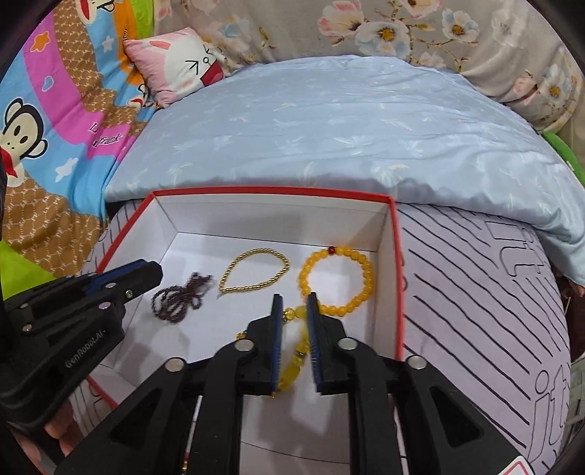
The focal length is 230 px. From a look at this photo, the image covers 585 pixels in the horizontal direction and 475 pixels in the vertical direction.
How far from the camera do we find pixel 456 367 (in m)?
0.12

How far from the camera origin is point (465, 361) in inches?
4.77

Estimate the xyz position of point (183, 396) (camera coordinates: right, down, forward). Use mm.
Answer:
(-35, 47, 53)

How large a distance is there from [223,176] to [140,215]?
0.10 meters

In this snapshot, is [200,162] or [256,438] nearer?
[256,438]

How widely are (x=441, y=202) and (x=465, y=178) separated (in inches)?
2.17

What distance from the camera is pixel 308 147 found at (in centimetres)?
25.8

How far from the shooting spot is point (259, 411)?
0.13 m

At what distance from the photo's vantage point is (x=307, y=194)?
0.17 meters

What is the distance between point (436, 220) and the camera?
20.7cm

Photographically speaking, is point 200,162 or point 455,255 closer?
point 455,255

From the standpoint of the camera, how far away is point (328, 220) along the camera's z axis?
0.18 m

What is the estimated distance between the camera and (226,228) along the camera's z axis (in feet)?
0.72

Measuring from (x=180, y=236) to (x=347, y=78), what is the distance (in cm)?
60.5

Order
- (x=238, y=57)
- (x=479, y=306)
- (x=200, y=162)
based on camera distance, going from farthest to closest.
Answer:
1. (x=238, y=57)
2. (x=200, y=162)
3. (x=479, y=306)

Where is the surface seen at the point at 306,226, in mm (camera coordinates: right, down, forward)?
(11, -16, 191)

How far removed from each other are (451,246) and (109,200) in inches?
19.65
